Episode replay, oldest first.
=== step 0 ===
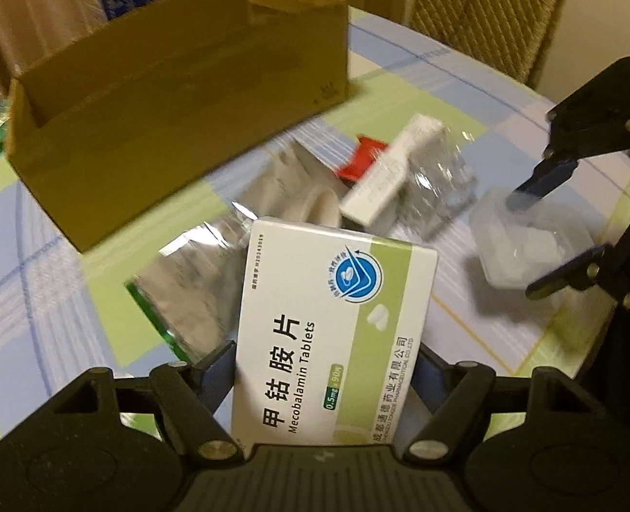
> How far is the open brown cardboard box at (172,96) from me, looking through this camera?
About 24.8 cm
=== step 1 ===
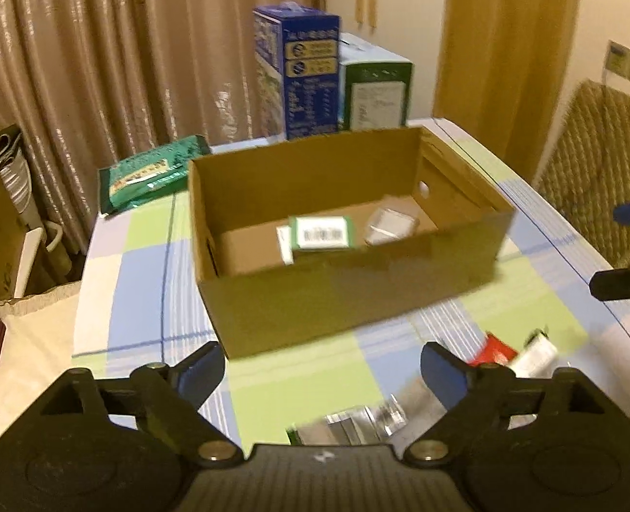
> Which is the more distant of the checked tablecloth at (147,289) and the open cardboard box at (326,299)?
The checked tablecloth
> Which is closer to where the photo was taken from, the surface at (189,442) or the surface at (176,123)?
The surface at (189,442)
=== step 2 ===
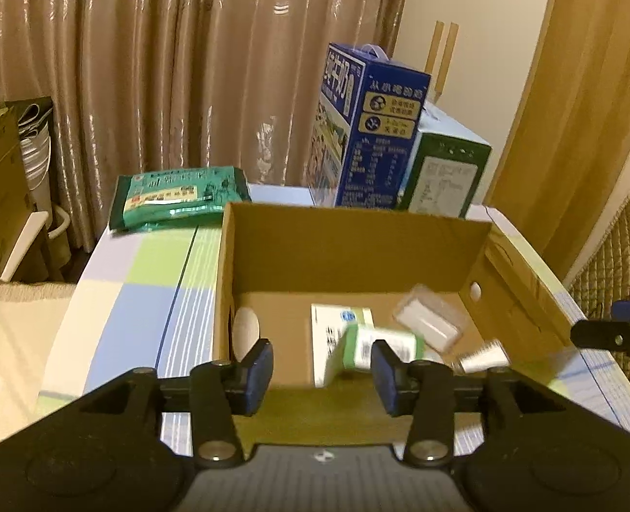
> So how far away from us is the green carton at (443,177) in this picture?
About 49.0 cm
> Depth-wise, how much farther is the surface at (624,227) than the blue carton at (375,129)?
About 27.5 cm
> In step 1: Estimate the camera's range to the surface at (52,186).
About 125.3 cm
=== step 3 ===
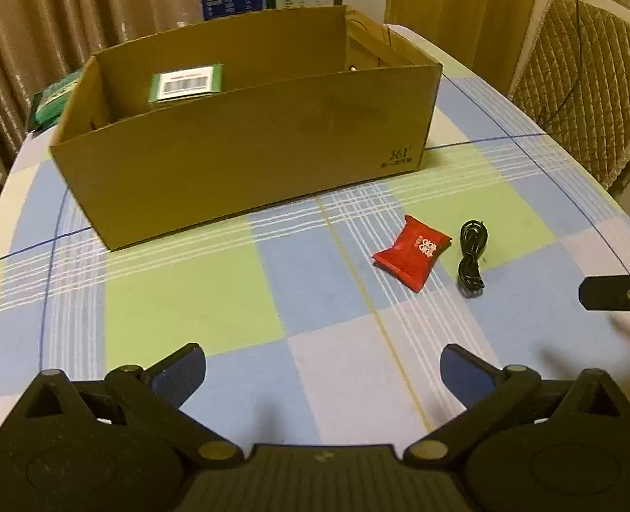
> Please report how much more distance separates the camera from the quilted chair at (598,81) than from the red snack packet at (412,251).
About 30.2 cm
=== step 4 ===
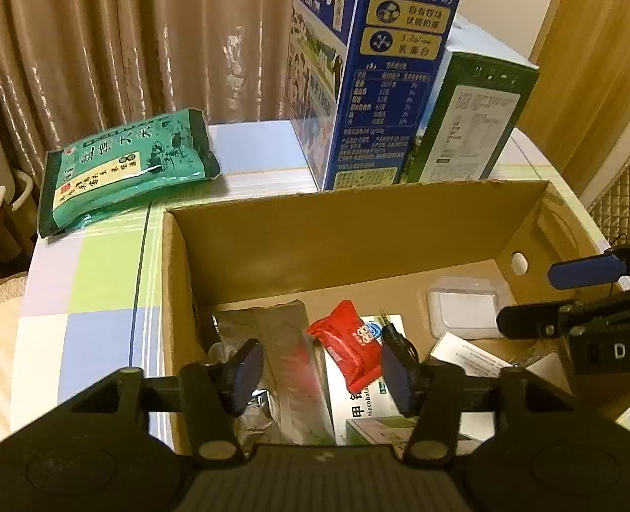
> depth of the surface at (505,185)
About 27.2 cm
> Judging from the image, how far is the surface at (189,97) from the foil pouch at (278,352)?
About 121.3 cm
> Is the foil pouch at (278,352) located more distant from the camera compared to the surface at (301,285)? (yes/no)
No
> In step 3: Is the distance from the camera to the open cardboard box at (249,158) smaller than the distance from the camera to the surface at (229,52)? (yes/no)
Yes
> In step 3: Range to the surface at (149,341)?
About 25.4 cm
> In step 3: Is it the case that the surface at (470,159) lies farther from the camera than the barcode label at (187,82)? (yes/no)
Yes
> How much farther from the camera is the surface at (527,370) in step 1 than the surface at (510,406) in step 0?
20.7 cm
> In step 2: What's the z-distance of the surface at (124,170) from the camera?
About 136.5 cm
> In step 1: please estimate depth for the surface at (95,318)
About 39.9 cm
